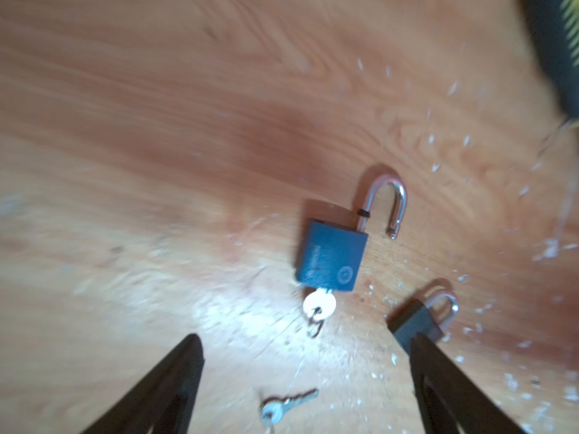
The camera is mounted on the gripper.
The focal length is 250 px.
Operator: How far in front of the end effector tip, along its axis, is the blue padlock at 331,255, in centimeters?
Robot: 5.4 cm
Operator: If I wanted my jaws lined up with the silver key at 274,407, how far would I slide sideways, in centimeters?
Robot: left by 1.8 cm
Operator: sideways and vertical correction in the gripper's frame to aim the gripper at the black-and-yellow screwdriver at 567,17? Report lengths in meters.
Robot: right by 0.153 m, up by 0.114 m
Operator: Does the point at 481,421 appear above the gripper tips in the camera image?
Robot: no
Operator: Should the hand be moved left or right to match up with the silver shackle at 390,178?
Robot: right
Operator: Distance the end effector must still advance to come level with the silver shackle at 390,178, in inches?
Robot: 3.3 in
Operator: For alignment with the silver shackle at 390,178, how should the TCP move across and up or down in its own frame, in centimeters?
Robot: right by 5.6 cm, up by 3.1 cm
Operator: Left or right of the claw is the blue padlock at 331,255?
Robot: right
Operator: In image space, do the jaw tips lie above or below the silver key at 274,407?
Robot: above
